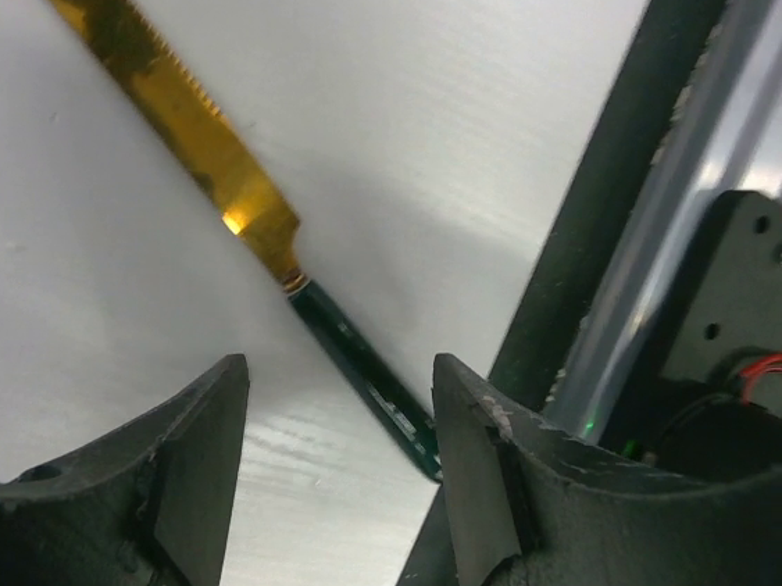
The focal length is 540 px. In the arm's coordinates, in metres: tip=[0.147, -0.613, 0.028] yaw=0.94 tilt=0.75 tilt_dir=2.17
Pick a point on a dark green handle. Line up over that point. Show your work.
Dark green handle: pixel (372, 385)
Where the gripper would land: (334, 361)
Gap right in the image ≈ 0.011 m
Gap up in the image ≈ -0.008 m
Image right, in the arm's axes = (cos(yaw), sin(yaw)) = (cos(0.94), sin(0.94)) = (0.590, 0.808)
Image up, in the arm's axes = (-sin(yaw), cos(yaw)) = (-0.808, 0.590)
Move = gap right * image right + gap up * image up = 0.011 * (0.590, 0.808) + (-0.008) * (-0.808, 0.590) = (0.013, 0.004) m
Goal = tip + move = (0.147, -0.613) + (0.013, 0.004) = (0.160, -0.609) m
Length of the move = sqrt(0.013^2 + 0.004^2) = 0.014 m
Lined up to begin with (within 0.02 m)? 0.014 < 0.02, so yes
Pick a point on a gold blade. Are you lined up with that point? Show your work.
Gold blade: pixel (177, 107)
Where the gripper would land: (334, 361)
Gap right in the image ≈ -0.038 m
Gap up in the image ≈ 0.067 m
Image right, in the arm's axes = (cos(yaw), sin(yaw)) = (cos(0.94), sin(0.94)) = (0.590, 0.808)
Image up, in the arm's axes = (-sin(yaw), cos(yaw)) = (-0.808, 0.590)
Move = gap right * image right + gap up * image up = -0.038 * (0.590, 0.808) + 0.067 * (-0.808, 0.590) = (-0.077, 0.009) m
Goal = tip + move = (0.147, -0.613) + (-0.077, 0.009) = (0.070, -0.604) m
Length of the move = sqrt((-0.077)^2 + 0.009^2) = 0.078 m
Lined up (within 0.02 m)? 0.078 >= 0.02, so no
